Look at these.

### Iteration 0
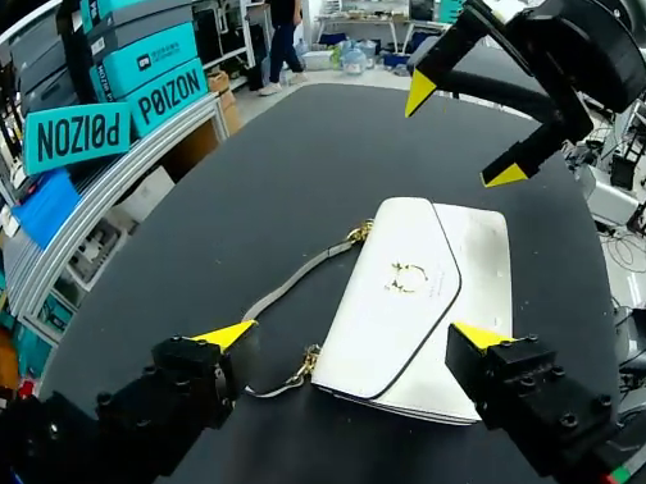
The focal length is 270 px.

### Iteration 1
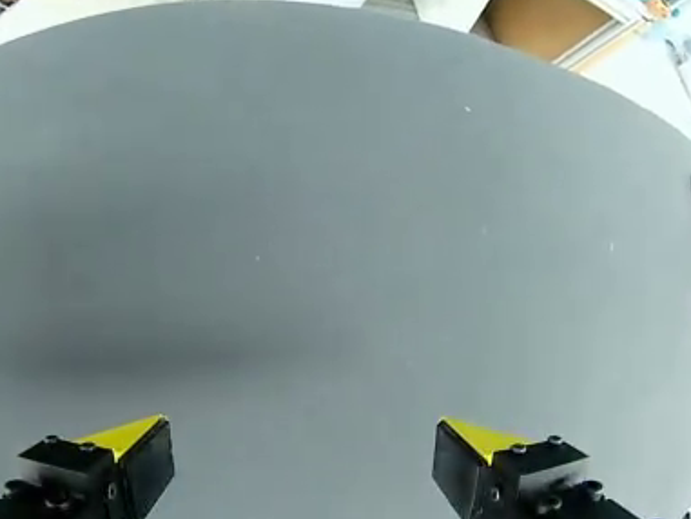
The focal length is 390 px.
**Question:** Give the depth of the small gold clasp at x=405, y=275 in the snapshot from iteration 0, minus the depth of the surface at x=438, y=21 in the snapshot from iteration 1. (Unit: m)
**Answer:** -0.944 m.

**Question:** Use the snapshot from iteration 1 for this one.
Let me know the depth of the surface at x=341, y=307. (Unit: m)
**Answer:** 0.234 m.

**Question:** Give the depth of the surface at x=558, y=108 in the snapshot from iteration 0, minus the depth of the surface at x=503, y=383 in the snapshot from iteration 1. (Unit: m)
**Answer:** -0.139 m.

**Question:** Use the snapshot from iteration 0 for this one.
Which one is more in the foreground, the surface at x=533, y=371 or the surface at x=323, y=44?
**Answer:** The surface at x=533, y=371.

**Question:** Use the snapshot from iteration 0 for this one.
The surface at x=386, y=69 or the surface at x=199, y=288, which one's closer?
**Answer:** The surface at x=199, y=288.

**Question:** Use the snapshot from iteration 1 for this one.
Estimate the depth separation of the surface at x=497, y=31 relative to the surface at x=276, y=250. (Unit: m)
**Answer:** 0.967 m.

